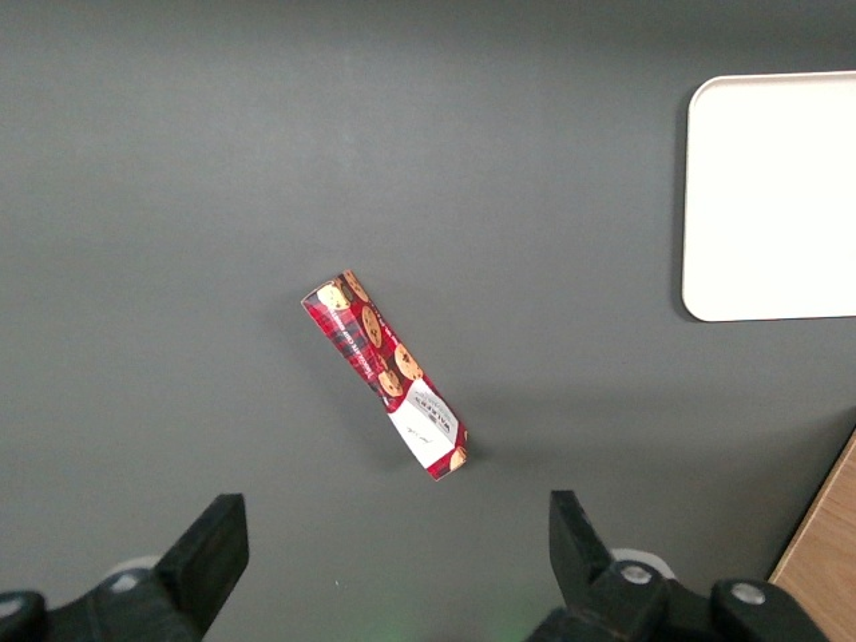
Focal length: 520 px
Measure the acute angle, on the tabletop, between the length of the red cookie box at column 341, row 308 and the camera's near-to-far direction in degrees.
37
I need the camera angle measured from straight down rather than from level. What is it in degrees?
9
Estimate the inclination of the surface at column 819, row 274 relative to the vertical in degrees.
90
